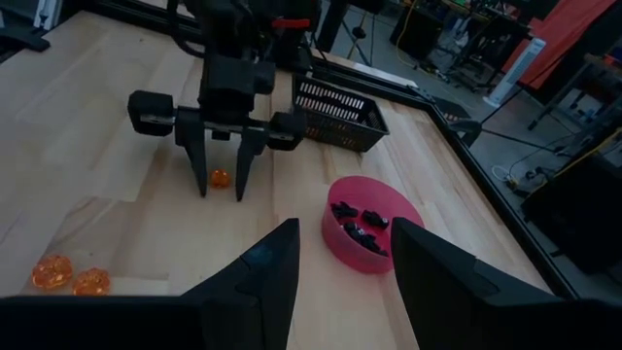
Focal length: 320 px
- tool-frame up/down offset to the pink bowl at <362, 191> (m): down by 0.101
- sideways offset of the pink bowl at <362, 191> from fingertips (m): right by 0.048
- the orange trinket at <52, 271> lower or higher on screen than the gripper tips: lower
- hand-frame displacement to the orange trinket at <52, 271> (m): left by 0.205, down by 0.093 and forward by 0.097
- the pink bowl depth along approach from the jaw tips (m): 0.269
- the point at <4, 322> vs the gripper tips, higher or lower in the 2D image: lower
